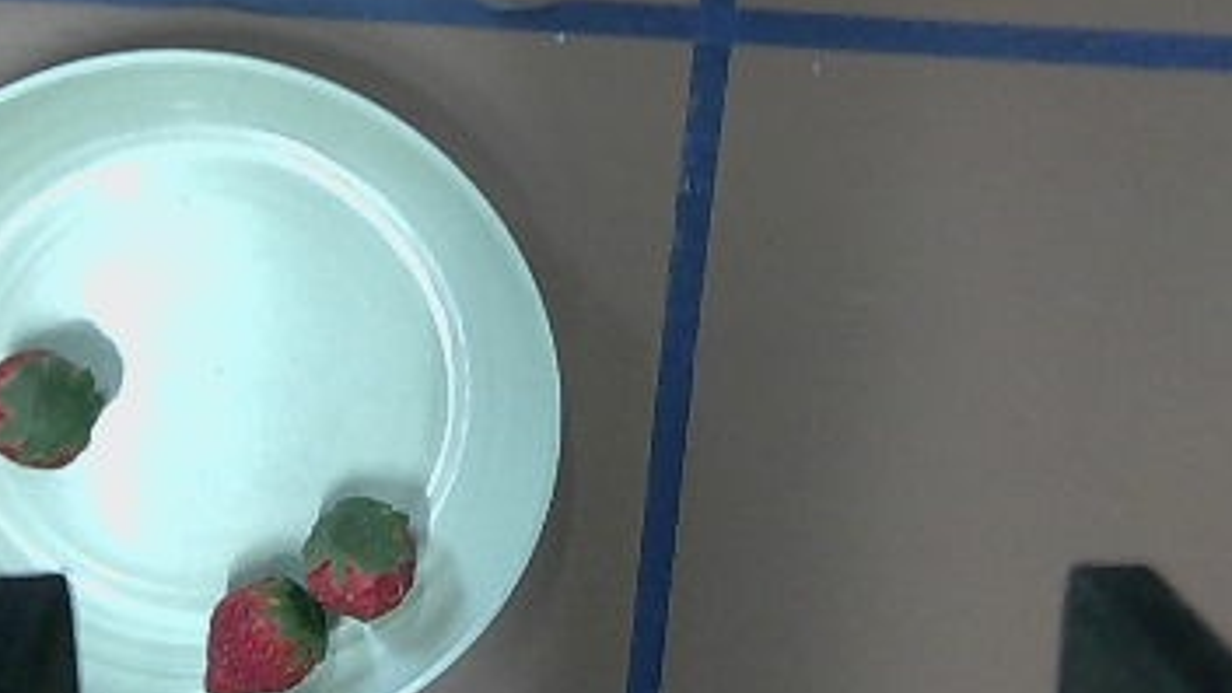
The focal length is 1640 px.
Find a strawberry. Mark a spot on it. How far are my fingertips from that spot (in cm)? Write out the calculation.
Where the fingertips would meet: at (565, 609), depth ~ 15.9 cm
Strawberry: at (267, 628), depth ~ 43.9 cm
Forward = object depth - fingertip depth = 43.9 - 15.9 = 28.0 cm
Right of the fingertips ~ -6.0 cm
Down from the fingertips ~ 7.3 cm
Distance = sqrt(forward**2 + right**2 + down**2) = sqrt(28.0**2 + (-6.0)**2 + 7.3**2) = 29.6 cm
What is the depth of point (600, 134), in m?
0.439
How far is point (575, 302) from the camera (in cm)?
45.0
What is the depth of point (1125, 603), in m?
0.134
